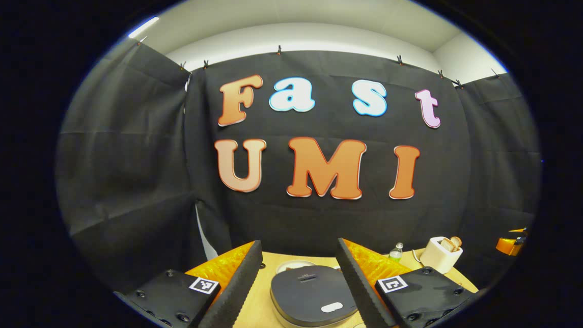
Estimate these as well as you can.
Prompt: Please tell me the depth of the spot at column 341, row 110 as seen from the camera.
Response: Maybe 73.3 cm.

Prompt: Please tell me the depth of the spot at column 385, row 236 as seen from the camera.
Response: Maybe 71.3 cm.

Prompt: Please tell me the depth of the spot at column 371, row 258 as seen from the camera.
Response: Maybe 9.3 cm.

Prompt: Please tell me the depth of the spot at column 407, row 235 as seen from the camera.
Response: Maybe 69.1 cm.

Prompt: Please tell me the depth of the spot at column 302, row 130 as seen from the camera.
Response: Maybe 76.0 cm.

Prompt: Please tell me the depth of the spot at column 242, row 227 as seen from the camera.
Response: Maybe 89.2 cm.

